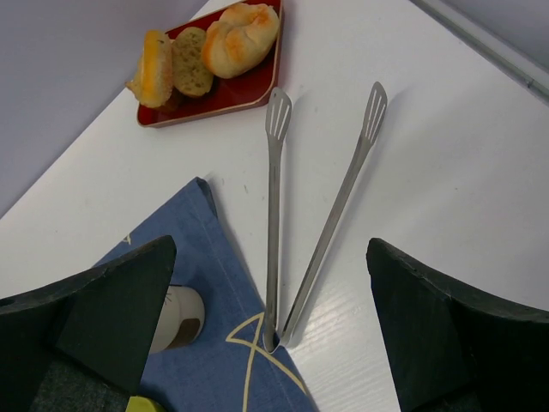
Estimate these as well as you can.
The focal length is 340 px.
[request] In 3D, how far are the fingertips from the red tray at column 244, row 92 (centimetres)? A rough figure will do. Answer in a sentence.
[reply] From the end effector fingertips to the red tray at column 244, row 92 it is 32 centimetres.
